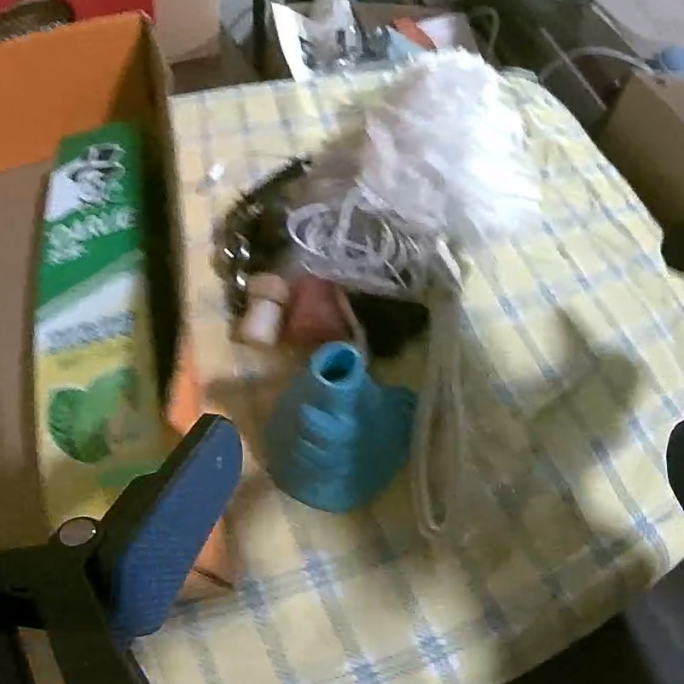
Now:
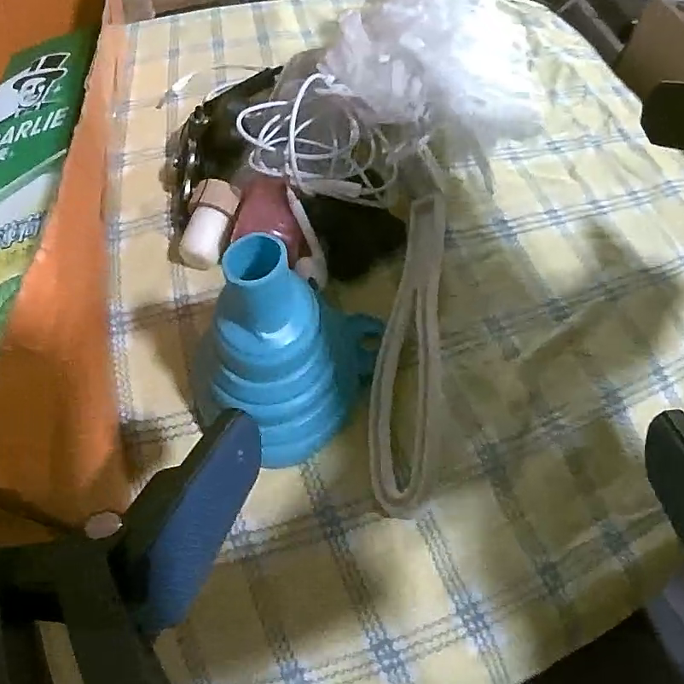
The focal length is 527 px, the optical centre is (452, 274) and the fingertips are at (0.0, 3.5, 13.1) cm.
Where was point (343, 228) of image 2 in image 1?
[378, 315]
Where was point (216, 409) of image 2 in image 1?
[297, 471]
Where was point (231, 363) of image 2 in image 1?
[312, 437]
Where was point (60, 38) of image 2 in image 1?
[106, 129]
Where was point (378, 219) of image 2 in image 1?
[408, 308]
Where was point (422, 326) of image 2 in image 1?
[448, 396]
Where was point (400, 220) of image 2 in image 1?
[425, 307]
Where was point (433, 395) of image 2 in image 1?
[458, 450]
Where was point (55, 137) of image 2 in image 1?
[128, 238]
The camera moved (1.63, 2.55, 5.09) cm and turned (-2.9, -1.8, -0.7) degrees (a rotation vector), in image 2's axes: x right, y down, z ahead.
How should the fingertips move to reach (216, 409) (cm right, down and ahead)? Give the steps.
Match in image 1: (297, 471)
Lens distortion: too large to triangulate
Depth ≈ 15.0 cm
Right of the camera ≈ -7.4 cm
Down from the camera ≈ 4.3 cm
Offset = (right, down, depth) − fingertips = (-7.4, 4.3, 15.0) − (0.0, 3.5, 13.1) = (-7.4, 0.8, 1.9) cm
Between the fingers? no
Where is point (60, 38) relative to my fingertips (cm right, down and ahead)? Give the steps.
Match in image 1: (106, 129)
Lens distortion: too large to triangulate
Depth ≈ 19.9 cm
Right of the camera ≈ -20.6 cm
Down from the camera ≈ -12.4 cm
Offset = (right, down, depth) − fingertips = (-20.6, -12.4, 19.9) − (0.0, 3.5, 13.1) = (-20.6, -15.9, 6.8) cm
Between the fingers? no
